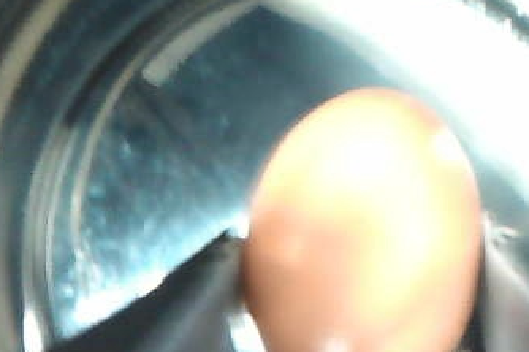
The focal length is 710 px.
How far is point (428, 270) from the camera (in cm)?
11.0
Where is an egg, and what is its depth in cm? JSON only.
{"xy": [365, 240], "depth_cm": 10.9}
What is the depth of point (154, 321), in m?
0.09
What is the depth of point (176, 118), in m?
0.17
